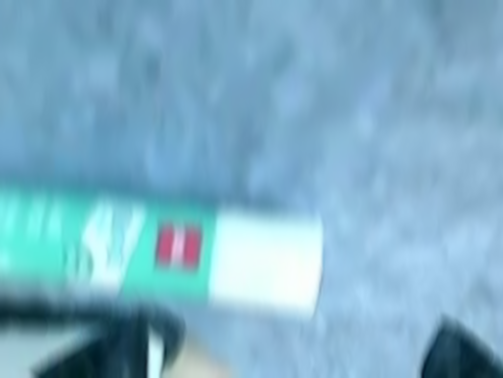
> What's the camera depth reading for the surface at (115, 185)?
About 0.169 m from the camera.
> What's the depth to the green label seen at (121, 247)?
Maybe 0.159 m.
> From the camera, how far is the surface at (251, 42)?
0.149 m or so.
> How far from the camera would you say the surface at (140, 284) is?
Maybe 0.162 m.
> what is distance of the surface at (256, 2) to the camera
Looks like 0.144 m.
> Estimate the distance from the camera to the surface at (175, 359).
The surface at (175, 359) sits about 0.198 m away.
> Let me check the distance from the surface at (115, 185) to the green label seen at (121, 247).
Best guess: 0.016 m.
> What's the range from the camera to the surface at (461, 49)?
Its depth is about 0.148 m.
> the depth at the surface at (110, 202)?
It's 0.163 m away.
